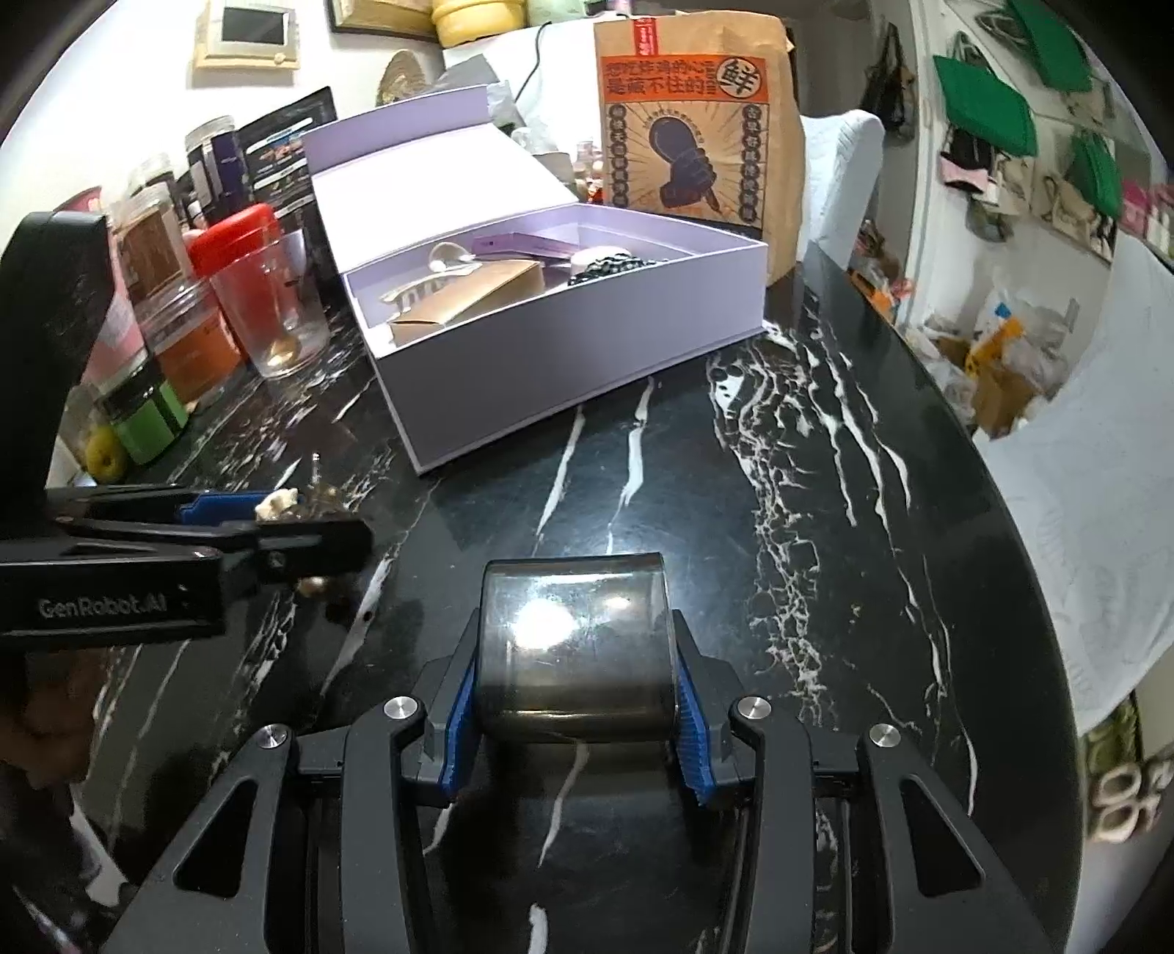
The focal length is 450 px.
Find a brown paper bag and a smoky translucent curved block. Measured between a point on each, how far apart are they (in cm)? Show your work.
Brown paper bag: pixel (690, 132), depth ≈ 25.0 cm
Smoky translucent curved block: pixel (577, 638), depth ≈ 9.3 cm
Offset across the image ≈ 31.9 cm
Depth offset = 25.0 − 9.3 = 15.7 cm
Distance = √(offset across the image² + depth offset²) = √(31.9² + 15.7²) = 35.6 cm
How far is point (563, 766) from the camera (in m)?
0.105
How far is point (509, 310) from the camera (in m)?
0.170
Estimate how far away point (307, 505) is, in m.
0.142
